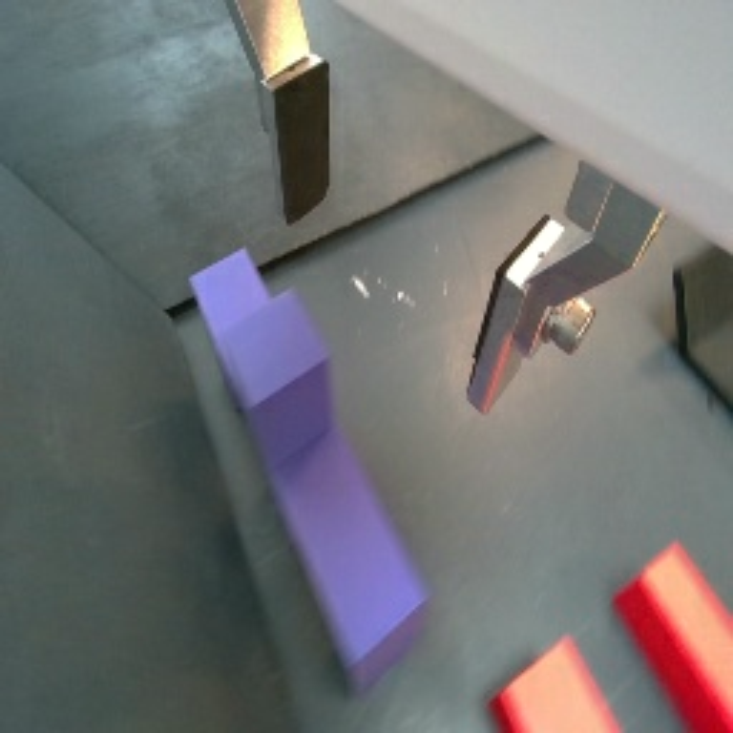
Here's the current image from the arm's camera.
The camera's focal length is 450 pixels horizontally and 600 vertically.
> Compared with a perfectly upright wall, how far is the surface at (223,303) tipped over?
~90°
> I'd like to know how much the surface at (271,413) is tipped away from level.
~88°
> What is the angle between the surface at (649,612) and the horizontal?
~89°
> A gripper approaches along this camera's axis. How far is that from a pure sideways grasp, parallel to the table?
~54°
